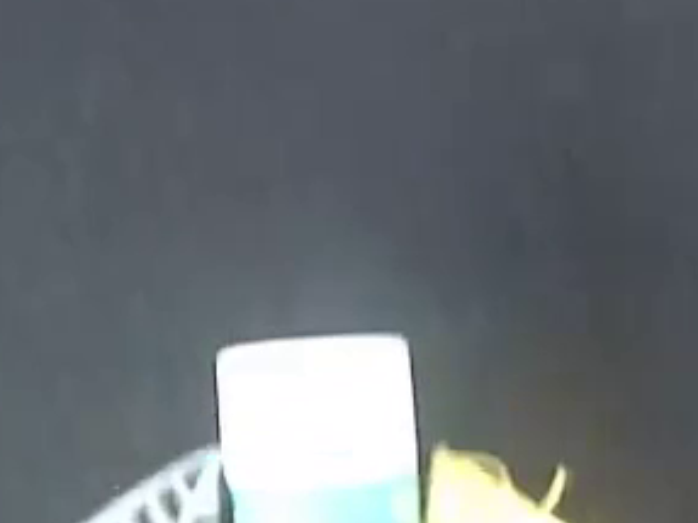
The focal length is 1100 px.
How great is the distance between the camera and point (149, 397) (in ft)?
0.704

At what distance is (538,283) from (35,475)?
107 mm

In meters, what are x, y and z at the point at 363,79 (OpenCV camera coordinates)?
(0.003, -0.039, 0.234)

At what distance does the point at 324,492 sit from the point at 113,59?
0.449 ft

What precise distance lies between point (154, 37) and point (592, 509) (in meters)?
0.131

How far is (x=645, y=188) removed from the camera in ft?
0.783

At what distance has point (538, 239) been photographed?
0.765 feet

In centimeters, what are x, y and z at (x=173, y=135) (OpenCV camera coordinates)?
(-3.6, -2.6, 22.5)

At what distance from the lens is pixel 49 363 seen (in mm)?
213

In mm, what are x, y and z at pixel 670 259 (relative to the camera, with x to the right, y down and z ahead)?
(68, -1, 237)

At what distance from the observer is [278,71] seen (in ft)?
0.759

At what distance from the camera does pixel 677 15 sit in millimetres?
248

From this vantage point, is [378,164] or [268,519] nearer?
[268,519]

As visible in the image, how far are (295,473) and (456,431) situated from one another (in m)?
0.110

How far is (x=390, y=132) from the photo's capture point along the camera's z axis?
0.233 meters

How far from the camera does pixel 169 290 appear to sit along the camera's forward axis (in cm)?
21.9

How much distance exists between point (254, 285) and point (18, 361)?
0.156 feet

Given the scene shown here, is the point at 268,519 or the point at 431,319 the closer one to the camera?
the point at 268,519

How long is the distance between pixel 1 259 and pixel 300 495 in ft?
0.395

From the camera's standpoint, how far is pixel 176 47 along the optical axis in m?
0.229

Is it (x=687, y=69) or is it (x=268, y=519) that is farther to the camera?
(x=687, y=69)
